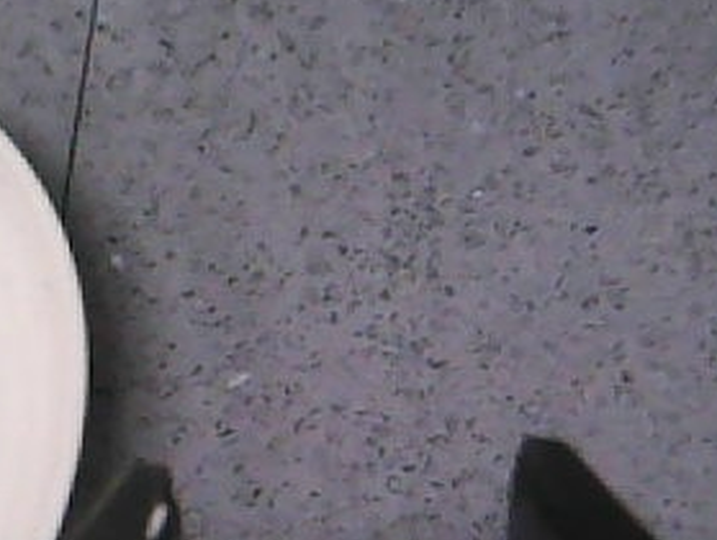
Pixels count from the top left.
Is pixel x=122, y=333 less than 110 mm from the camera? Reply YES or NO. NO
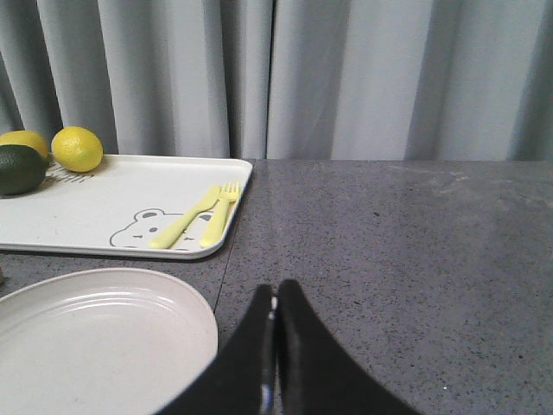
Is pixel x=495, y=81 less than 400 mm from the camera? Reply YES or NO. NO
